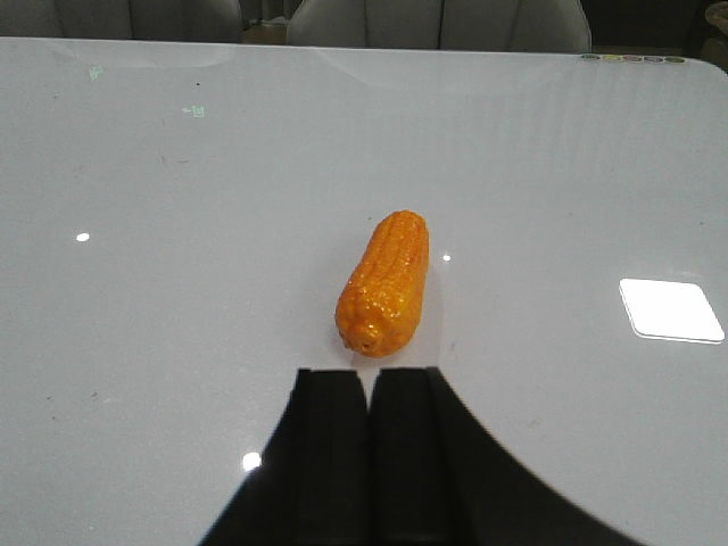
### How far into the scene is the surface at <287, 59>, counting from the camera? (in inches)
The depth is 30.5 in.

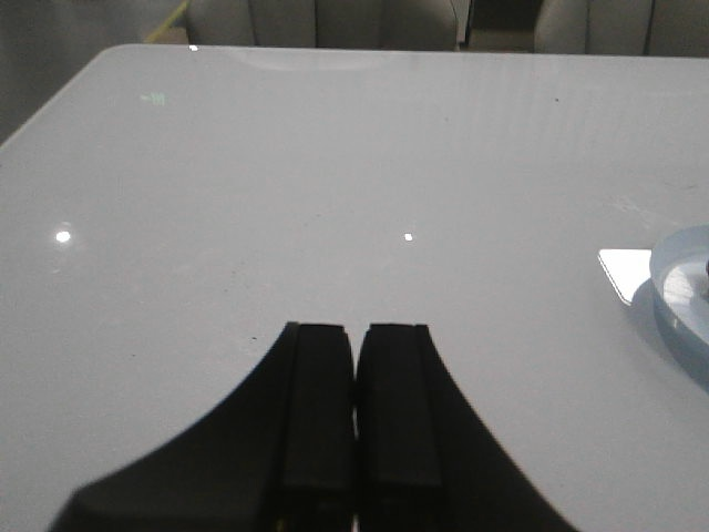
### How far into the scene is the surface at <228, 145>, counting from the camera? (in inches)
The depth is 22.6 in.

